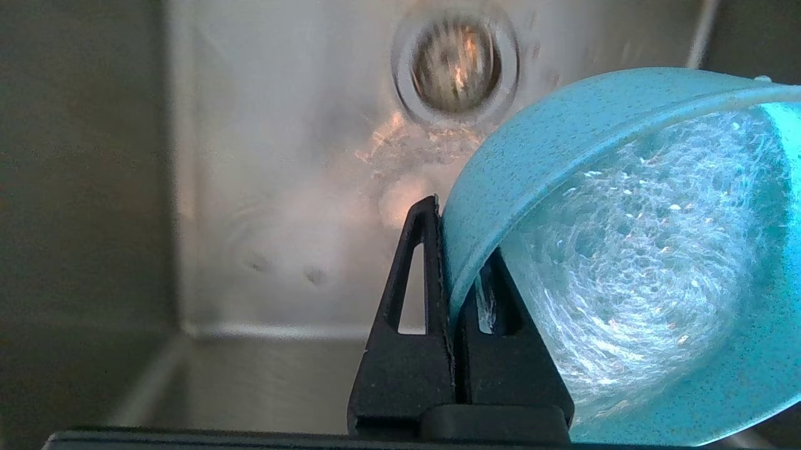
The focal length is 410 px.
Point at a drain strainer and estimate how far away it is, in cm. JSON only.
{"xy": [454, 50], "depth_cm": 37.6}
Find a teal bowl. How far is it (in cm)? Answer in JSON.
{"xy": [704, 385], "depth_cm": 13.2}
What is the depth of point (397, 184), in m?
0.395
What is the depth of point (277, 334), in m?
0.402
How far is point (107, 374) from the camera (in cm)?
26.9
